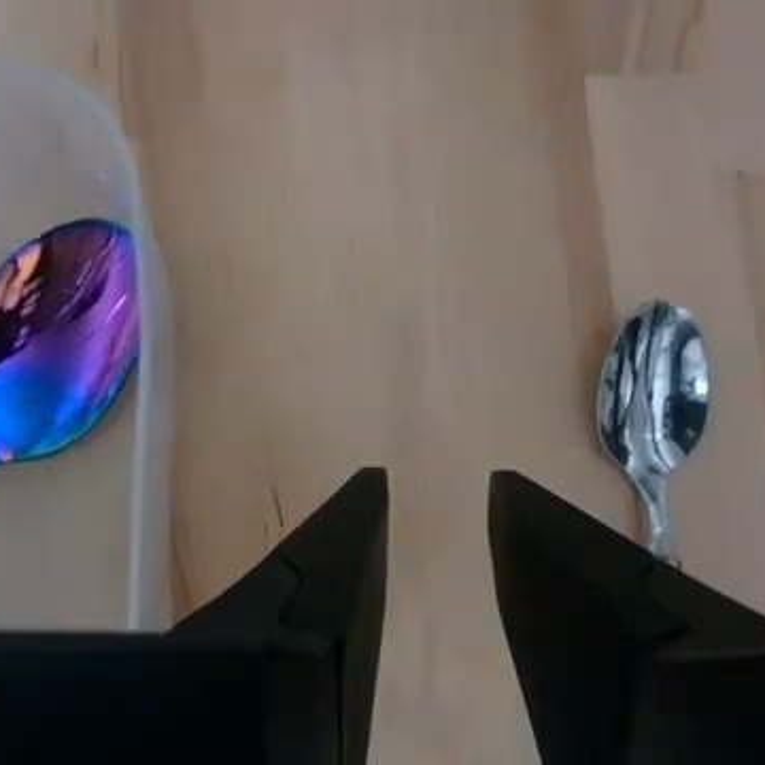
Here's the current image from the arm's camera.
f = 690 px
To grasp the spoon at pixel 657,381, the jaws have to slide right.
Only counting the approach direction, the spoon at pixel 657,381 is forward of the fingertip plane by 0.09 metres.
